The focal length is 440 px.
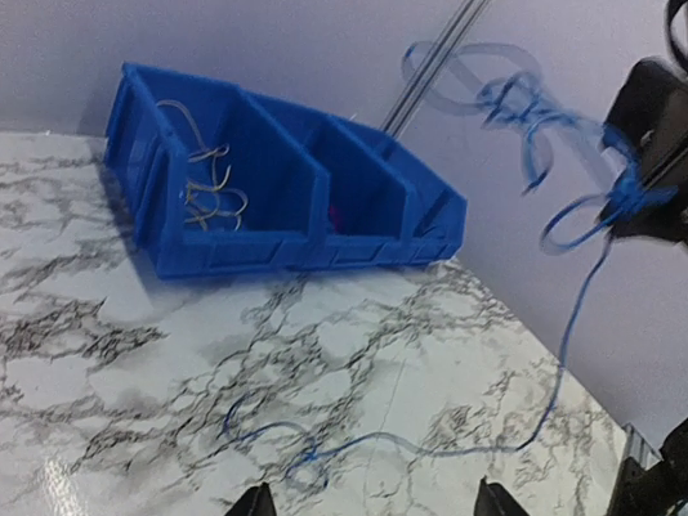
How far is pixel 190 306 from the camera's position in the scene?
13.62 inches

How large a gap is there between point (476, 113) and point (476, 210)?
0.19m

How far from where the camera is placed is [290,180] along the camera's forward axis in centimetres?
42.2

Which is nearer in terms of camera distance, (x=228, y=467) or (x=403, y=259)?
(x=228, y=467)

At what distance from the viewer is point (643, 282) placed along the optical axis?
0.59 m

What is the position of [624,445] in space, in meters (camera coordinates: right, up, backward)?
(0.424, -0.283, -0.521)

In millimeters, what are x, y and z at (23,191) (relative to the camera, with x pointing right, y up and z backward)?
(-306, 67, -336)

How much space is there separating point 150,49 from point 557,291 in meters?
0.72

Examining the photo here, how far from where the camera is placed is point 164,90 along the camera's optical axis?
1.431ft

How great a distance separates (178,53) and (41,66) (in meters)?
0.18

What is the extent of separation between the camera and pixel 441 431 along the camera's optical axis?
373 millimetres

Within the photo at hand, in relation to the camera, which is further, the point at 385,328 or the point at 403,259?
the point at 403,259

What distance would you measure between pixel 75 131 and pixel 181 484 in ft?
1.52

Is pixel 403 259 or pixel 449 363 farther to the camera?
pixel 403 259

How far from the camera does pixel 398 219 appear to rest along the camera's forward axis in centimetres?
52.1

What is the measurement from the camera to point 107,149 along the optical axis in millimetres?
419

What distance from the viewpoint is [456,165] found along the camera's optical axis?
2.635 ft

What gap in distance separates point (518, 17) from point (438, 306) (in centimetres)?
57.9

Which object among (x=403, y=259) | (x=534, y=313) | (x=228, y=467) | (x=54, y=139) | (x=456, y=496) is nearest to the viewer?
(x=228, y=467)

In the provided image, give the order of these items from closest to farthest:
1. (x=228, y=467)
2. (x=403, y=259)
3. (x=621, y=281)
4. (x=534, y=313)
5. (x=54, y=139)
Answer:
(x=228, y=467)
(x=54, y=139)
(x=403, y=259)
(x=621, y=281)
(x=534, y=313)

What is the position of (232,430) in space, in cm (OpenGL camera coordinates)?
(-7.7, -11.6, -27.4)

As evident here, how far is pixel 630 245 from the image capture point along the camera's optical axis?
60.1cm

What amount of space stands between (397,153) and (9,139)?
566 mm
